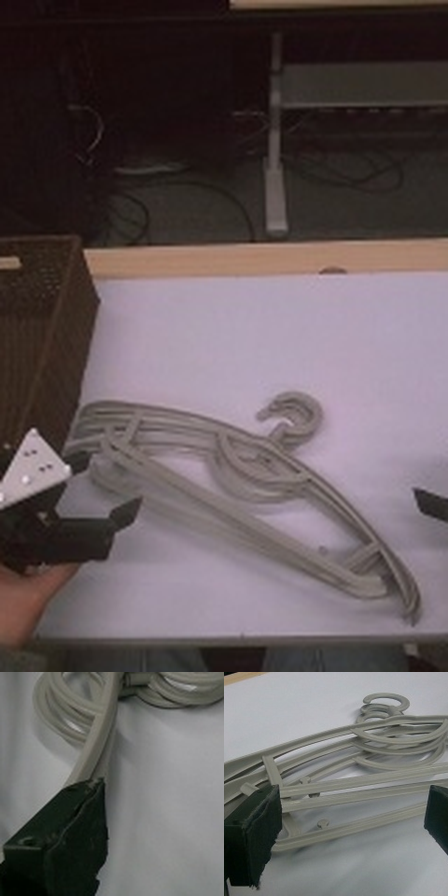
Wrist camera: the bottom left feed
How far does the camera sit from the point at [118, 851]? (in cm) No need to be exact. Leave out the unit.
19
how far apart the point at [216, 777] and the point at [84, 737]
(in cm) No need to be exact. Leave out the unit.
9
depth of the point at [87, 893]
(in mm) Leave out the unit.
84
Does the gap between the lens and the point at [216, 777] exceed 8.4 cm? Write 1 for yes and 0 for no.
1
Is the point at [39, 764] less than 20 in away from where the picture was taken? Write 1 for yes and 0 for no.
1
